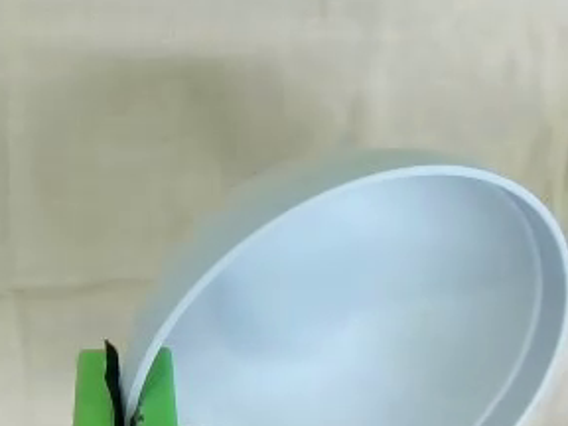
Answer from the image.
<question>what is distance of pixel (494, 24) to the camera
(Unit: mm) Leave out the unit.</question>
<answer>246</answer>
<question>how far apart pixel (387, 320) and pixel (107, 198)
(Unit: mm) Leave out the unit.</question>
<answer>90</answer>
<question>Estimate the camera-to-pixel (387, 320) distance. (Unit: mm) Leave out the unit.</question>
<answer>188</answer>
